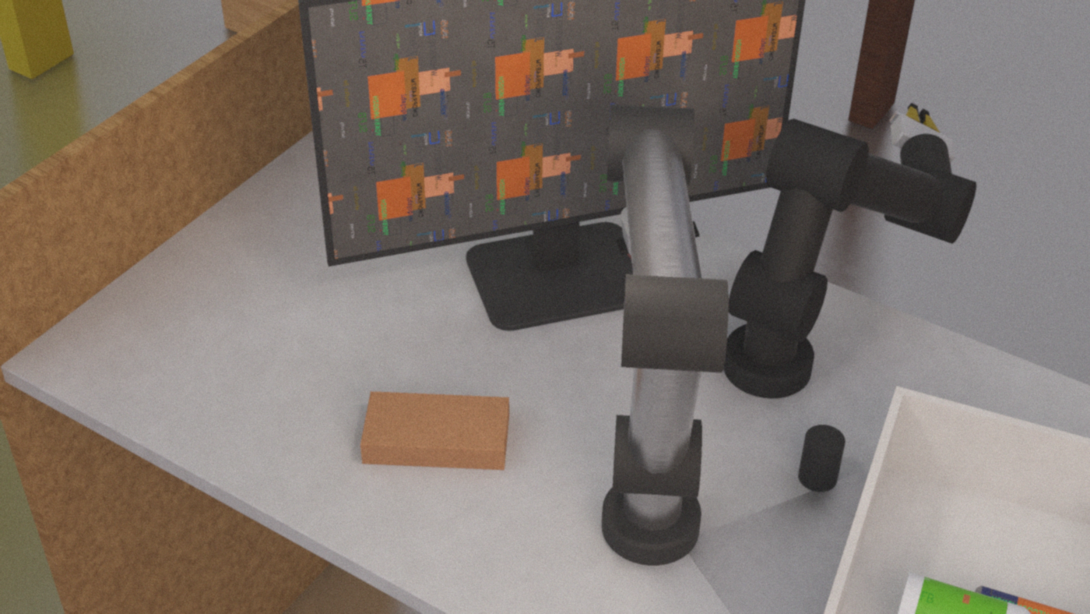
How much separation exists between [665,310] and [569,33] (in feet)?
1.781

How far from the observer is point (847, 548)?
4.892 ft

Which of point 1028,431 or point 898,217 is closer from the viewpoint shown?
point 1028,431

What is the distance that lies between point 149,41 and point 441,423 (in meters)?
2.692

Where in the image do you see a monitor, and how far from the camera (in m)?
(529,128), 1.801 m

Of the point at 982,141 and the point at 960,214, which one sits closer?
the point at 960,214

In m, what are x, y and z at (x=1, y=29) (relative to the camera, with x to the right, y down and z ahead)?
(-1.402, -0.714, 3.898)

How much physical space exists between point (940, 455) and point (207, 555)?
4.060 feet

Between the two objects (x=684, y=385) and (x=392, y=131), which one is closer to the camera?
(x=684, y=385)

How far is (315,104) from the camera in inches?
66.66

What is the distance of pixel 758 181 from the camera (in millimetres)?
1964

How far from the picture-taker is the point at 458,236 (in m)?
1.877

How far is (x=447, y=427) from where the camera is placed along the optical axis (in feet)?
5.670

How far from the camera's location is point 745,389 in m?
1.814

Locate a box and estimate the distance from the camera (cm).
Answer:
(435, 430), 172.4 cm

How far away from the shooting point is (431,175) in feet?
5.919

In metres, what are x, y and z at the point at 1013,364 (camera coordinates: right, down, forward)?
(0.578, 0.071, 1.865)

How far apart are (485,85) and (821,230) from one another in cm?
42.0

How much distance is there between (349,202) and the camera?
5.887ft
